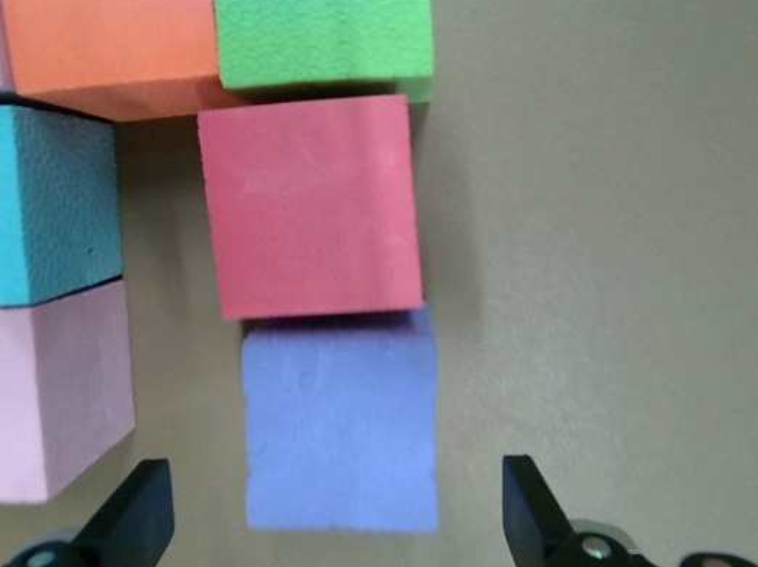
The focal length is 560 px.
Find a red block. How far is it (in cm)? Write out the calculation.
Location: (308, 177)
Edge pixels: (302, 101), (318, 314)
Size in pixels = √((318 − 302)² + (314 − 101)²) = 214 px
Physical size ≈ 5.9 cm
Distance = focal length × physical size / size in pixels = 560 × 5.9 / 214 = 15.4 cm
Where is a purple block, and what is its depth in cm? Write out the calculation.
Location: (340, 387)
Edge pixels: (247, 419), (434, 419)
Size in pixels = 434 − 247 = 187 px
Physical size ≈ 5.6 cm
Distance = focal length × physical size / size in pixels = 560 × 5.6 / 187 = 16.8 cm
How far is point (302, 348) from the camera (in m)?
0.17
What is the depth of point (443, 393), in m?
0.22
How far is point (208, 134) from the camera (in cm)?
15.3
